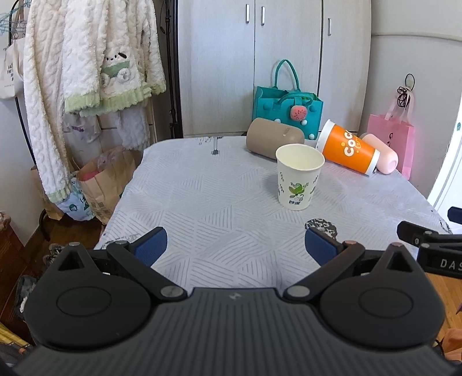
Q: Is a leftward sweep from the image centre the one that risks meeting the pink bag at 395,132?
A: no
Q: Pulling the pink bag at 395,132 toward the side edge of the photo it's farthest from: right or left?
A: left
